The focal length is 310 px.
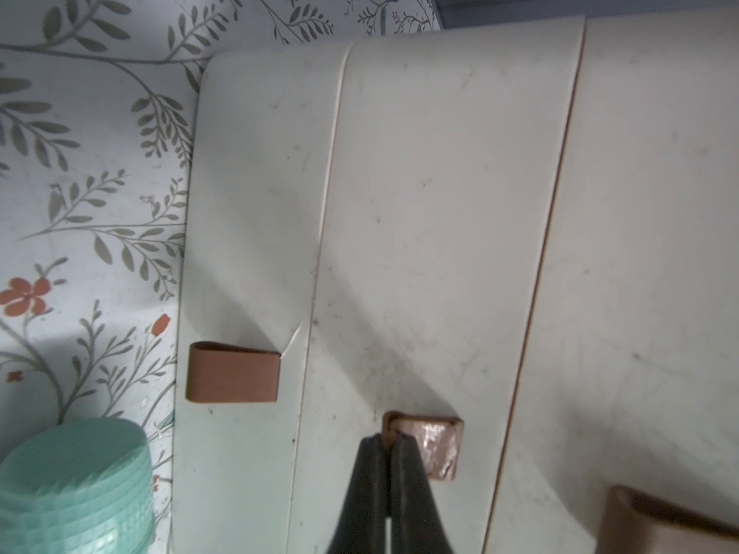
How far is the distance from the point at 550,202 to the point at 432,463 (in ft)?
0.28

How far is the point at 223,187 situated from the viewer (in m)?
0.14

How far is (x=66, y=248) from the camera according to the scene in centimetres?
11.6

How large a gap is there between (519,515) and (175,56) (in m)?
0.21

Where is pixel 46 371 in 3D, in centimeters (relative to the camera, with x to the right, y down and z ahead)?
(-11.6, 3.2, 11.7)

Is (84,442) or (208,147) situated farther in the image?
(208,147)

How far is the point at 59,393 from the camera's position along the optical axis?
0.12 meters

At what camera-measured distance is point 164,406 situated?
0.16 m

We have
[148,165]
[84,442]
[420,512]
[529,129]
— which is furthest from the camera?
[148,165]

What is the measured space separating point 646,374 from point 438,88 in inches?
3.84

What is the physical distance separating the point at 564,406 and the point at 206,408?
0.15 metres

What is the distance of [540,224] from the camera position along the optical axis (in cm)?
8.8

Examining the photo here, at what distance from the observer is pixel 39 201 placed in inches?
4.25

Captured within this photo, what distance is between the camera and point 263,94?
0.427ft

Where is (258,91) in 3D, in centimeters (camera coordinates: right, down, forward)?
(-4.6, -7.2, 13.1)

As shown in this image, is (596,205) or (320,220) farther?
(320,220)

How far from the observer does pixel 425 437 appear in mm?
99
